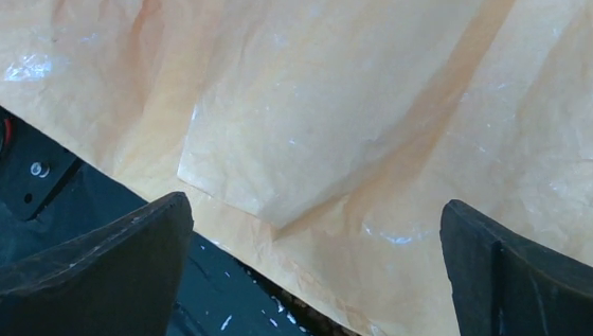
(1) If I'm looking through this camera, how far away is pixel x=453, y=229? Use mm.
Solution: Depth: 129 mm.
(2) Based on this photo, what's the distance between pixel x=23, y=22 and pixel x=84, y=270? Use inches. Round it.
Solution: 8 in
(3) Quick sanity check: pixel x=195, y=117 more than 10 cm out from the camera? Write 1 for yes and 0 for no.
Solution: 1
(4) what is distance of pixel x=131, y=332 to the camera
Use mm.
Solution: Approximately 112 mm.
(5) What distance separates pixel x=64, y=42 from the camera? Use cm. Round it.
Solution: About 24 cm.
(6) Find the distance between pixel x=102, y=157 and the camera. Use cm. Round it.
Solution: Close to 25 cm.
